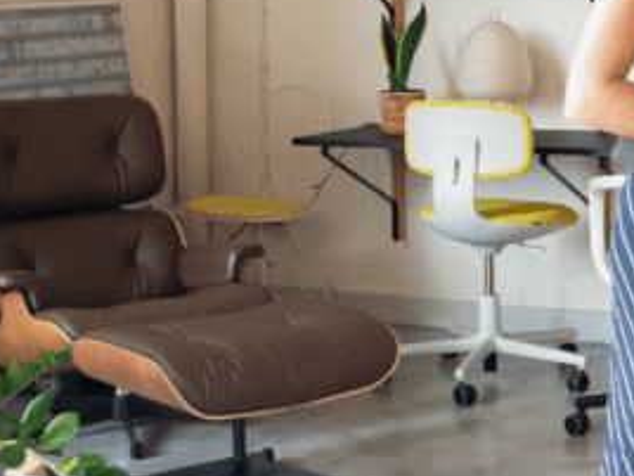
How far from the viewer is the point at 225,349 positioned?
3.48 metres

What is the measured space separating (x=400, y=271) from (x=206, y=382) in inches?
82.5

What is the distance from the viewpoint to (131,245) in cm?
426

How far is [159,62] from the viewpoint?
552 cm

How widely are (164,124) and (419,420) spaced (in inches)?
68.9

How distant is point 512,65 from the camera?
4941 mm

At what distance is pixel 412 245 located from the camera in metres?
5.39

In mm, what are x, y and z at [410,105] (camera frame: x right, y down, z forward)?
(255, -363, 4512)

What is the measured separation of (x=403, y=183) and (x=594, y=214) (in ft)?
5.12

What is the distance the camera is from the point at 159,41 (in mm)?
5499

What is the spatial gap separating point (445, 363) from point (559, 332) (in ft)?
1.13

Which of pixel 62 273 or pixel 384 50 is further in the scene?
pixel 384 50

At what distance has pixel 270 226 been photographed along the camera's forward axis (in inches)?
218

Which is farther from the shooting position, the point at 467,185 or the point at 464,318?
the point at 464,318

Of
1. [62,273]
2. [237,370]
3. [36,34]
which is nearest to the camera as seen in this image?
[237,370]

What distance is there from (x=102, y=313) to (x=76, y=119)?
600 mm

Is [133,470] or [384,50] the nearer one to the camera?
[133,470]

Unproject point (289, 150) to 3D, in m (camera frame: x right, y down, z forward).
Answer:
(-0.08, -0.29, 5.51)

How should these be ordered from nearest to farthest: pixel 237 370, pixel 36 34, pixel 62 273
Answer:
pixel 237 370
pixel 62 273
pixel 36 34

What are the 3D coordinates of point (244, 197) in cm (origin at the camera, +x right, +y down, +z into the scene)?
(-21, -13, 519)

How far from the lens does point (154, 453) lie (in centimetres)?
399

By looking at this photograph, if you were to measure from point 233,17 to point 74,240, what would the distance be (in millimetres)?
1597

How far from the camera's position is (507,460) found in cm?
381
